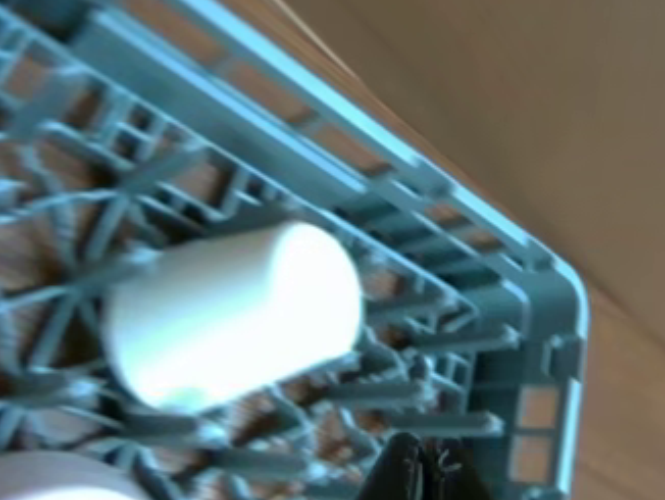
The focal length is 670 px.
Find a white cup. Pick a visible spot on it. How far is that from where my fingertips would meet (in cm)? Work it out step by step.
Where the fingertips would meet: pixel (419, 465), depth: about 9.5 cm
White cup: pixel (235, 317), depth: about 26.4 cm
Ahead = object depth - fingertip depth = 26.4 - 9.5 = 16.9 cm
Right of the fingertips: about -7.5 cm
Down from the fingertips: about 0.1 cm
Total distance = sqrt(ahead^2 + right^2 + down^2) = sqrt(16.9^2 + (-7.5)^2 + 0.1^2) = 18.5 cm
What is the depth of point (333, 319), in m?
0.280
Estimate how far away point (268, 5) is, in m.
0.443
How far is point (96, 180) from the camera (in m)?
0.329
